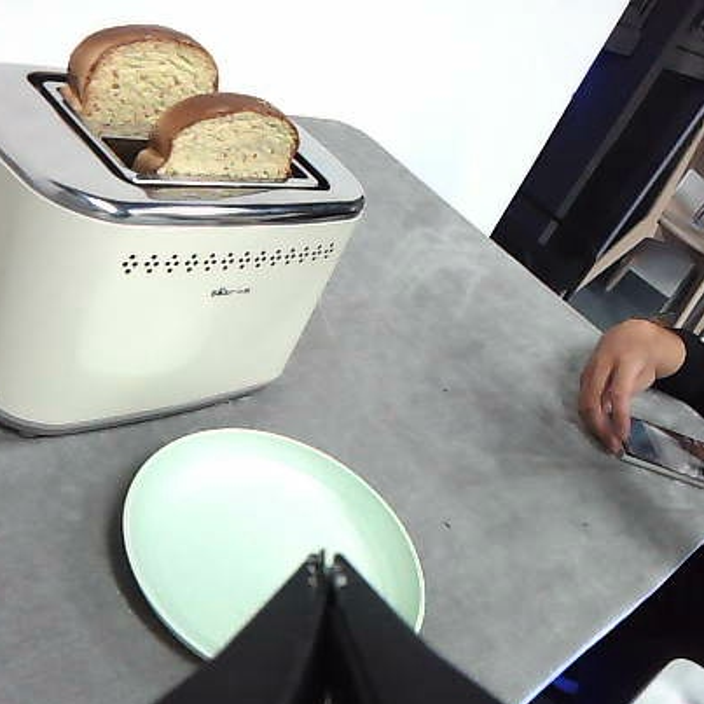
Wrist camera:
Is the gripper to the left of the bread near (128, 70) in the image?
no

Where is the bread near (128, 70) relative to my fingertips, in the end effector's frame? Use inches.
Go 5 inches left, 4 inches up and 16 inches forward.

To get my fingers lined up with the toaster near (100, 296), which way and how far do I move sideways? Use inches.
Around 5 inches left.

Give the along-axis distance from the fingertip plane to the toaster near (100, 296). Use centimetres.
Looks like 32 centimetres.

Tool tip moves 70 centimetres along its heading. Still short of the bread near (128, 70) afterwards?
no

